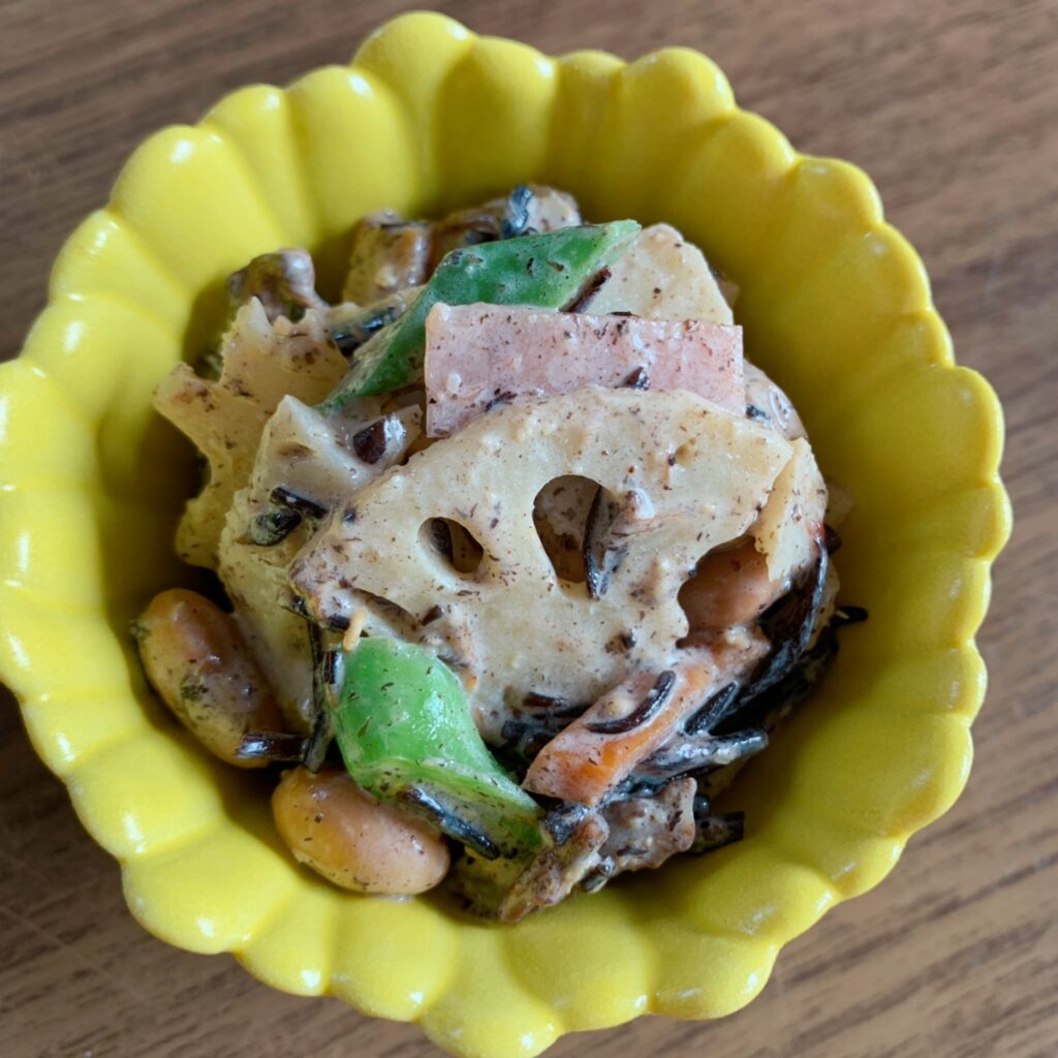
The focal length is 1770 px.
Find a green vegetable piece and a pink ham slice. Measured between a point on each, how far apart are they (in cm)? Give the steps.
Green vegetable piece: at (490, 283), depth: about 14.9 cm
Pink ham slice: at (568, 358), depth: about 14.3 cm
Difference in the image plane: about 0.9 cm
Depth difference = 14.9 - 14.3 = 0.6 cm
Distance = sqrt(difference in the image plane^2 + depth difference^2) = sqrt(0.9^2 + 0.6^2) = 1.1 cm
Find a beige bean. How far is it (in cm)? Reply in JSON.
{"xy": [206, 673], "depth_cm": 15.0}
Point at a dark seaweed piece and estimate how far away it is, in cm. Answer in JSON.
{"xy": [781, 656], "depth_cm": 15.4}
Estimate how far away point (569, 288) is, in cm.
15.0
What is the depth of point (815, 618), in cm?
15.5
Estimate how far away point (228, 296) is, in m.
0.163
